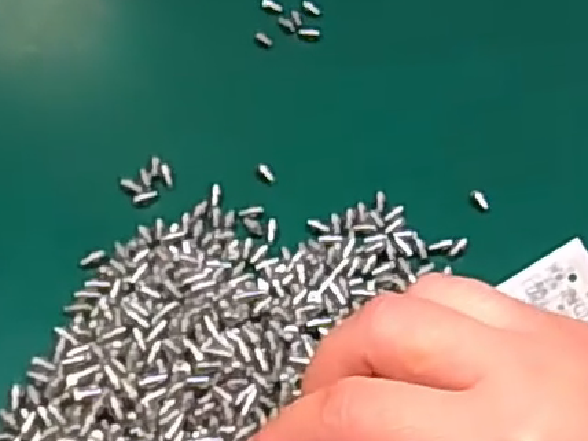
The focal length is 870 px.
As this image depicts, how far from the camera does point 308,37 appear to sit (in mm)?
439

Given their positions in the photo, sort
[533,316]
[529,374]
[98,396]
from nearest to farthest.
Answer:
[529,374]
[533,316]
[98,396]

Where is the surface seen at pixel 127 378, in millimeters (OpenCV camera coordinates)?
(-57, 57, 324)

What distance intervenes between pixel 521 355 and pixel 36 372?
0.664 feet

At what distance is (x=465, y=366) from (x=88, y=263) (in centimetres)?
20.7

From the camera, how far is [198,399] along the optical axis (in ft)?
1.03

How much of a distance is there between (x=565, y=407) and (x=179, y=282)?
19.3 centimetres

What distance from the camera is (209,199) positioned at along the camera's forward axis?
381 mm

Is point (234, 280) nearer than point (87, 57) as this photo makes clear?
Yes

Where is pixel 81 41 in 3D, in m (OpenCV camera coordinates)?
(-0.099, -0.086, 0.453)

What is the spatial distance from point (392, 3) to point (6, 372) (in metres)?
0.25

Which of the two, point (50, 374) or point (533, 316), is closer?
point (533, 316)

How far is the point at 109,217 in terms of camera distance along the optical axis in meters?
0.38

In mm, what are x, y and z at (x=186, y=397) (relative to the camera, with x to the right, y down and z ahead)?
(-36, 63, 316)

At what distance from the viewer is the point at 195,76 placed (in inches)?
17.00

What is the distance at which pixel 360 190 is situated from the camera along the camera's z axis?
37.8 cm

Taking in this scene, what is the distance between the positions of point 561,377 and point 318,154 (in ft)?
0.72

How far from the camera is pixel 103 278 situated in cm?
36.0

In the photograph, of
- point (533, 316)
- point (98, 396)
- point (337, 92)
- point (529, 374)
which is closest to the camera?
point (529, 374)

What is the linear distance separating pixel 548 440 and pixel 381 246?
7.06 inches

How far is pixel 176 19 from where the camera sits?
45.4 cm

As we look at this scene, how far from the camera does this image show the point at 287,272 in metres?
0.35

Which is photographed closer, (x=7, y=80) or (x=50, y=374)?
(x=50, y=374)
